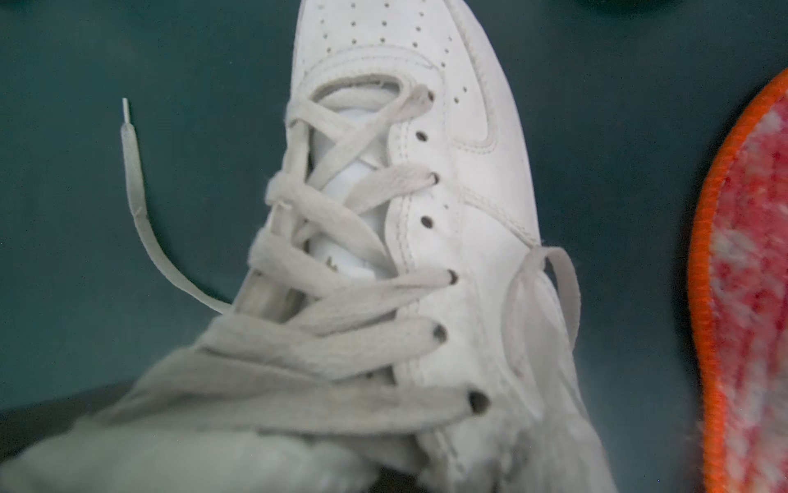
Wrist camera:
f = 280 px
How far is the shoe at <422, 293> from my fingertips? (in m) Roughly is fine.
0.05

